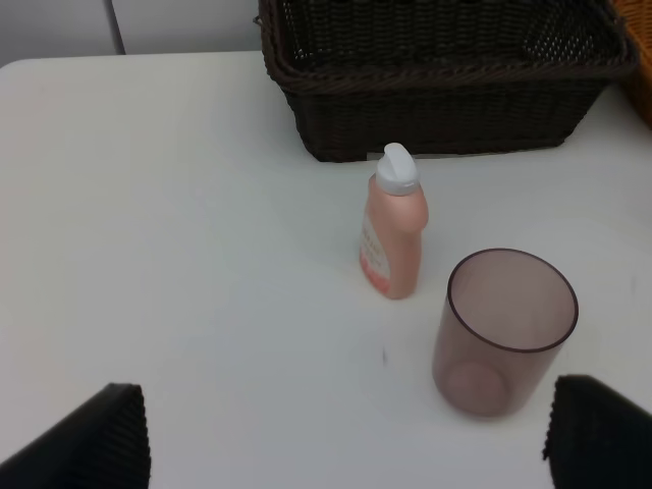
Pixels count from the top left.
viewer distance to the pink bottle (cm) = 41.7
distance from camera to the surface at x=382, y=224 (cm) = 41.8
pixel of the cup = x=503, y=331
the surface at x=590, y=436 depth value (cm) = 10.1
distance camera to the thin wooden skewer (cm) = No thin wooden skewer in this image.
